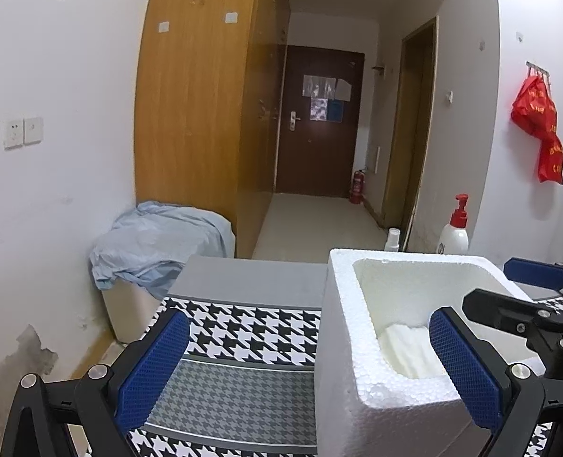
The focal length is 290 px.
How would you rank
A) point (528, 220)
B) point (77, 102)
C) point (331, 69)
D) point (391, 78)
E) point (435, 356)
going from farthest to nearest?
point (331, 69)
point (391, 78)
point (528, 220)
point (77, 102)
point (435, 356)

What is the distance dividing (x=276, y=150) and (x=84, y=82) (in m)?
3.072

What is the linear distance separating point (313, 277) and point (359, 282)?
0.276m

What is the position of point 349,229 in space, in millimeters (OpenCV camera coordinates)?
(703, 8, 2937)

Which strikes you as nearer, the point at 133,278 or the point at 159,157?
the point at 133,278

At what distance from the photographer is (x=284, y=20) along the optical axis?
8.658 feet

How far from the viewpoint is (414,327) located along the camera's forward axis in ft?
0.916

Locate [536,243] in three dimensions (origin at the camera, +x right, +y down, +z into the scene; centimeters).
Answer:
(161.2, 10.6, 132.1)

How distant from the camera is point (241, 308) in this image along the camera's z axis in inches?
17.24

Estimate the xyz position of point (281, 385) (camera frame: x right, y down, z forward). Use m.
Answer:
(-0.003, 0.182, 0.302)

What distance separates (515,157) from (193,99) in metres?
1.719

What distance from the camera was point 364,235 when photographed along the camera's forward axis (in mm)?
2772

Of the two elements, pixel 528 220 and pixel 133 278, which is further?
pixel 528 220

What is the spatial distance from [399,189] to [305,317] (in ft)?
8.808

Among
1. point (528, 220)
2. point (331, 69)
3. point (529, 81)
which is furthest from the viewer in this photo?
point (331, 69)

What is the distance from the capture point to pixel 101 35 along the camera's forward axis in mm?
850

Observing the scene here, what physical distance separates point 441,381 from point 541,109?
1.618m

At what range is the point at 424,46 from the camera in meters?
2.059

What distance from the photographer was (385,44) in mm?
2913

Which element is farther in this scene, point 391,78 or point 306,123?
point 306,123

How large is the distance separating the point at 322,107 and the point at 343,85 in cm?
42.9

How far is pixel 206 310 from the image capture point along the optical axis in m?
0.425

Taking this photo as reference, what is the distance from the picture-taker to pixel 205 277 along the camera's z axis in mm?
515
